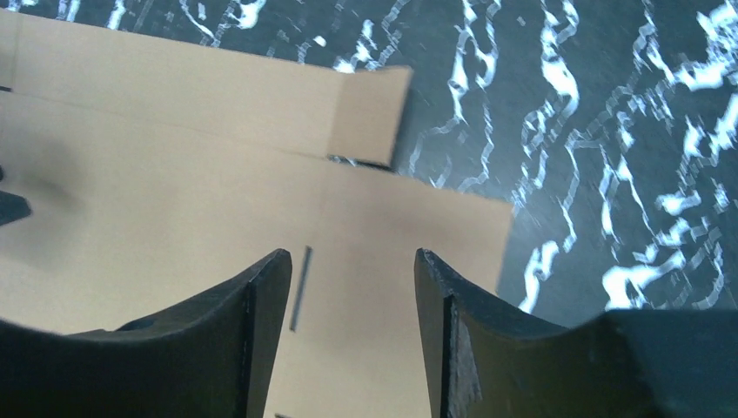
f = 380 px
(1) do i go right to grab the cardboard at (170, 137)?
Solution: no
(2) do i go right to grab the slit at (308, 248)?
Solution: no
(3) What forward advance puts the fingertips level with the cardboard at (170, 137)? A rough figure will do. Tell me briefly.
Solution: Approximately 134 mm.
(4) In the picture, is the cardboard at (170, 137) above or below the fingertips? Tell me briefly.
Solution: In the picture, the cardboard at (170, 137) is above the fingertips.
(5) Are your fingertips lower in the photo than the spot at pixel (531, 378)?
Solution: No.
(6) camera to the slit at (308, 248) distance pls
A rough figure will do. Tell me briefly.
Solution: Close to 257 mm.
